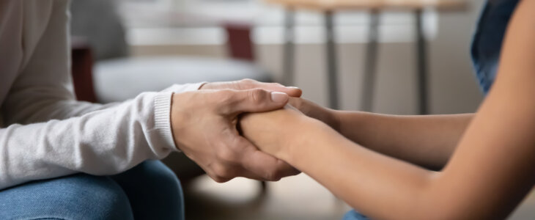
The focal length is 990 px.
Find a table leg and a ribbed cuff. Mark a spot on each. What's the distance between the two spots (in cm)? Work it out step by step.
Table leg: pixel (421, 64), depth ≈ 300.8 cm
Ribbed cuff: pixel (164, 118), depth ≈ 124.2 cm
Difference in the image plane ≈ 61.7 cm
Depth difference = 300.8 − 124.2 = 176.6 cm
Total distance = √(difference in the image plane² + depth difference²) = √(61.7² + 176.6²) = 187.1 cm
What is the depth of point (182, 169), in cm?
228.7
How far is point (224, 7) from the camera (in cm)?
377.9
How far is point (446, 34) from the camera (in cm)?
338.4
